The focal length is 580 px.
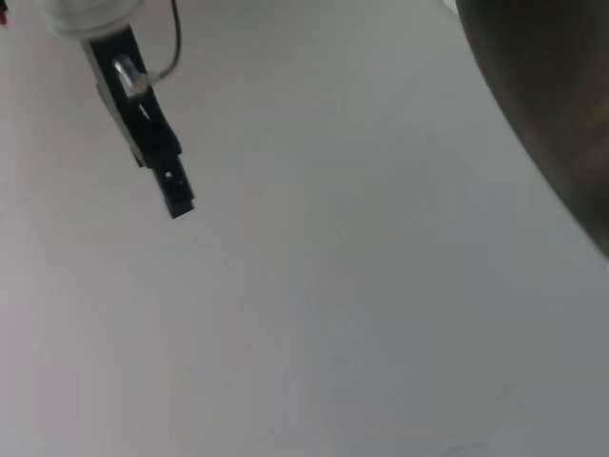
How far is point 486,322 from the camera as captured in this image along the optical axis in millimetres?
522

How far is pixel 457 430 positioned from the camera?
0.500 meters

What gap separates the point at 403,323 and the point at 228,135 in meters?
0.260

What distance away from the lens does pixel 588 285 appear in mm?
527

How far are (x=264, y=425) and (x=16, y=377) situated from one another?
9.17 inches

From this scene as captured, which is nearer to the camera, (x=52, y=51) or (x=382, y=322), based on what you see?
(x=382, y=322)

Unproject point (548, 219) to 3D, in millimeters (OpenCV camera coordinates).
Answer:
(234, -11, 547)

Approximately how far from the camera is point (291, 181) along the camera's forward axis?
0.577m

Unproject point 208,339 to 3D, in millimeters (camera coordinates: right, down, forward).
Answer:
(-82, 100, 535)

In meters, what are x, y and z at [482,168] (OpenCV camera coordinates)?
(0.180, -0.060, 0.567)

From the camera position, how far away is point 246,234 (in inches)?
22.16

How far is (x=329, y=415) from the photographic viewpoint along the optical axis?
508 millimetres

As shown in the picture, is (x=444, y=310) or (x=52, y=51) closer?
(x=444, y=310)

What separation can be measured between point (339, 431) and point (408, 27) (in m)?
0.422

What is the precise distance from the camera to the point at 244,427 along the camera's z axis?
51.0 centimetres

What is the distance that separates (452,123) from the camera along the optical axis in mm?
586

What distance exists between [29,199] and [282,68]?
0.297 m

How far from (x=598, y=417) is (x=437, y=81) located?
350mm

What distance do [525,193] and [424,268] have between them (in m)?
0.123

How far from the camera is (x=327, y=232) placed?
556 mm

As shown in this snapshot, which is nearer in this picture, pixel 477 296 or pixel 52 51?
pixel 477 296
